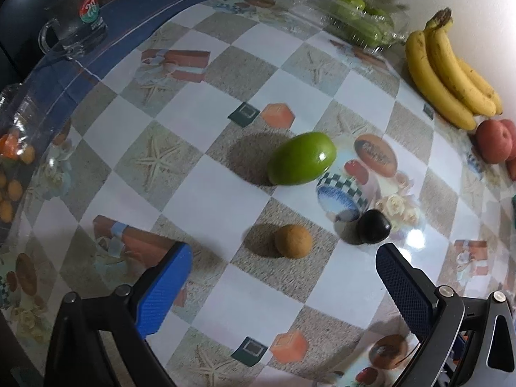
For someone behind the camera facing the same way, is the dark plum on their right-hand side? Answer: Yes
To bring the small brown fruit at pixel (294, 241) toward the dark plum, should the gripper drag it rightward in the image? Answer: Yes
